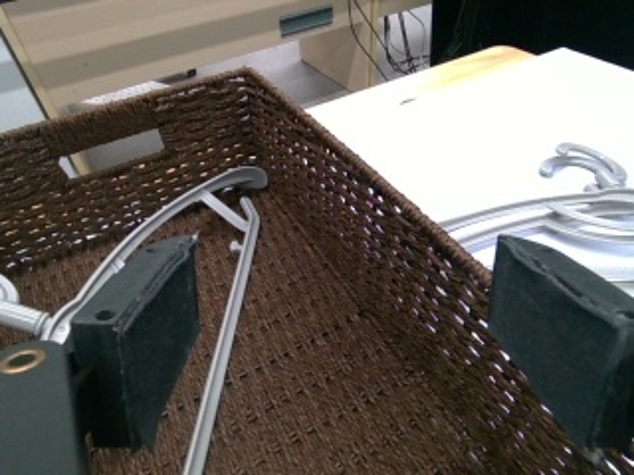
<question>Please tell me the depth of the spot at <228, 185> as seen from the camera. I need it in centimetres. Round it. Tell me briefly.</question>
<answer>I'd estimate 38 centimeters.</answer>
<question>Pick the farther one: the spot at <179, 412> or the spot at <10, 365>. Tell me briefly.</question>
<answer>The spot at <179, 412> is the more distant one.</answer>
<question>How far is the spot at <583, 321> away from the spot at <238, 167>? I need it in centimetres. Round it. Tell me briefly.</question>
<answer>About 35 centimeters apart.</answer>
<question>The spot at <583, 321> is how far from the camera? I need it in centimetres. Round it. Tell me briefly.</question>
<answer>It's about 7 centimeters away.</answer>
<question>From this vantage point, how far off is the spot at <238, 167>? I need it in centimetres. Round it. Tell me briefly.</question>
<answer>Depth: 39 centimeters.</answer>
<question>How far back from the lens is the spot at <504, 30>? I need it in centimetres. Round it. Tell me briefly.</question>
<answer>Estimated at 139 centimeters.</answer>
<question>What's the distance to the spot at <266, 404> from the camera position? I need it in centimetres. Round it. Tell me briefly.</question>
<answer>Approximately 26 centimeters.</answer>
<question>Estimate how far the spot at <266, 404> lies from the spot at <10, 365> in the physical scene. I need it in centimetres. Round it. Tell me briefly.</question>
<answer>Looks like 22 centimeters.</answer>
